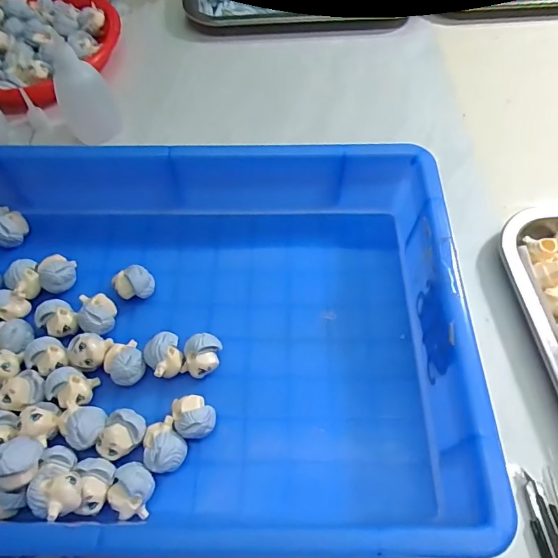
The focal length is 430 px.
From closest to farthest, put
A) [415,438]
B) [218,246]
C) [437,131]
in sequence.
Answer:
[415,438] < [218,246] < [437,131]

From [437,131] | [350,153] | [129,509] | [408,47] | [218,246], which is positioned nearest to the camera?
[129,509]

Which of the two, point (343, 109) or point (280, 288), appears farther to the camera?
point (343, 109)

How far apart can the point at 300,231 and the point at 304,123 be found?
0.127 metres

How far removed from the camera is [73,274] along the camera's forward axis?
312mm

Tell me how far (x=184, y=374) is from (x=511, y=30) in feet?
1.594

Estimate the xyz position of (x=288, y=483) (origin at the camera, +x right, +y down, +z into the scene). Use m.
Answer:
(0.006, 0.122, 0.257)

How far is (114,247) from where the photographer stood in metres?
0.340

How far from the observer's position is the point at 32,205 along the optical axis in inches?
13.58

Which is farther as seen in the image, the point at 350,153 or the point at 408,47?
the point at 408,47

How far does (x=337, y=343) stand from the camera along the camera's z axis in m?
0.299

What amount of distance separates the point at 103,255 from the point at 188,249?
0.066m

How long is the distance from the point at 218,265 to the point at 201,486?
0.153 metres

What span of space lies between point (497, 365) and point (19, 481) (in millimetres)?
292

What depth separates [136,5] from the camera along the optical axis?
501mm

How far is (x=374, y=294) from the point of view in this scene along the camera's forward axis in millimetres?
316

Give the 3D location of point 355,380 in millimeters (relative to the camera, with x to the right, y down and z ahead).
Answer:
(51, 67, 287)

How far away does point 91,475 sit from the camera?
9.43 inches

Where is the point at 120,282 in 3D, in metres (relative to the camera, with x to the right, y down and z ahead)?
(-0.109, 0.002, 0.299)

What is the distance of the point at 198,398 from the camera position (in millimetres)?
264

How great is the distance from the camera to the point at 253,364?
0.951 ft

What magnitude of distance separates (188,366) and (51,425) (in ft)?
0.277

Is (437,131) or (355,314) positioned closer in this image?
(355,314)
